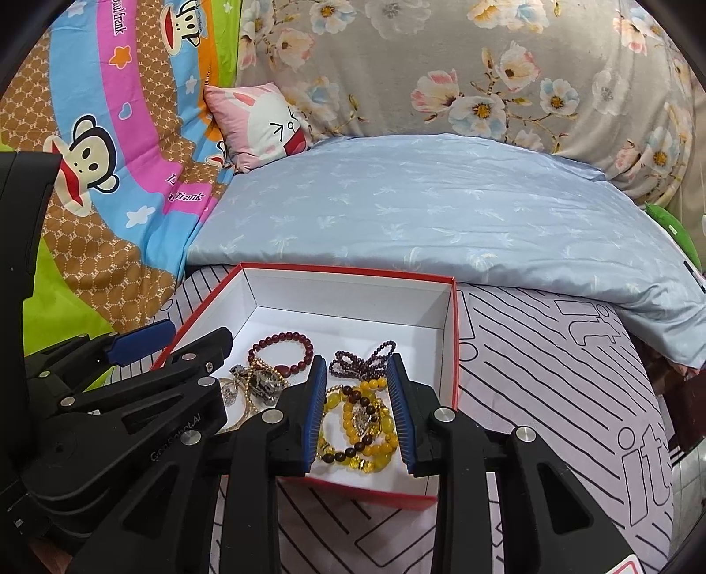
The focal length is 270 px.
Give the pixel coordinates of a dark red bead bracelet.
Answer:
(282, 337)

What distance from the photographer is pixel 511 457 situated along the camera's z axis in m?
0.058

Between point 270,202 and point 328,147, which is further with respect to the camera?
point 328,147

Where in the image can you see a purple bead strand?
(357,360)

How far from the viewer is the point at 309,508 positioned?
0.150 m

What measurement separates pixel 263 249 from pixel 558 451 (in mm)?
411

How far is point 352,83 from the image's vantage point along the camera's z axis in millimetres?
773

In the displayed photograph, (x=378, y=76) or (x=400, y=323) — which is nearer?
(x=400, y=323)

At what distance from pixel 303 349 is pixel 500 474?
22.6cm

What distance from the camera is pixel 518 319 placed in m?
0.266

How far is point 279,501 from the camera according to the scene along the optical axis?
15.4 centimetres

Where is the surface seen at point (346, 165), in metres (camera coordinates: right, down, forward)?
(-0.021, -0.347, 0.665)

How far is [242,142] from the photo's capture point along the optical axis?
0.714m

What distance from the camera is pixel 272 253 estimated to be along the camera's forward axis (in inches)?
14.05

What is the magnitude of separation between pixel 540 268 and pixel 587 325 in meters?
0.095

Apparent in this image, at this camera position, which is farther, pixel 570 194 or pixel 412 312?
pixel 570 194

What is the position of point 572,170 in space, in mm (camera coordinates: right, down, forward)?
(802, -465, 684)

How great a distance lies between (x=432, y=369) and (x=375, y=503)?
12.9 centimetres

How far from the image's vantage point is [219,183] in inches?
23.72
